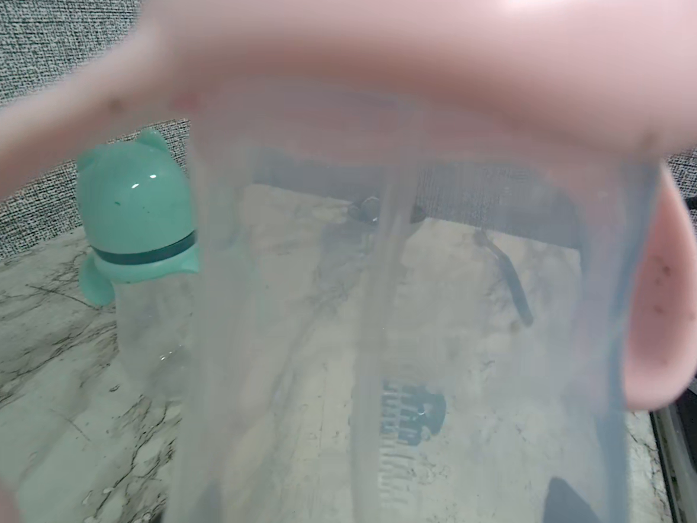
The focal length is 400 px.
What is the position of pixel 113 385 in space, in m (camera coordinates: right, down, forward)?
(-0.187, 0.094, 0.330)

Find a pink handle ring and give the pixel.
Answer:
(437, 6)

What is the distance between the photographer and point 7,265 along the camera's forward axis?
47.5 centimetres

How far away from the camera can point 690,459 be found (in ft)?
0.934

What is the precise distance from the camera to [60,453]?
280 mm

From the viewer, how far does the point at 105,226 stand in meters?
0.249

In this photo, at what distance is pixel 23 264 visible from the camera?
476mm

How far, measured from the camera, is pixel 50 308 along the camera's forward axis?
0.413 meters

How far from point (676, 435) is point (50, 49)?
0.777 metres

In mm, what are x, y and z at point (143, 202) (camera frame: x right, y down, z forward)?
(-122, -33, 245)

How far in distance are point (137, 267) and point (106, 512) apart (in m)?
0.140

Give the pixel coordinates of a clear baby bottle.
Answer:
[406, 333]

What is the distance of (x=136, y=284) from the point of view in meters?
0.268

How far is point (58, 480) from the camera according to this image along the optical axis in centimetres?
26.5

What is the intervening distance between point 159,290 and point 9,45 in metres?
0.427

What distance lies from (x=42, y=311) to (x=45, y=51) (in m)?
0.324
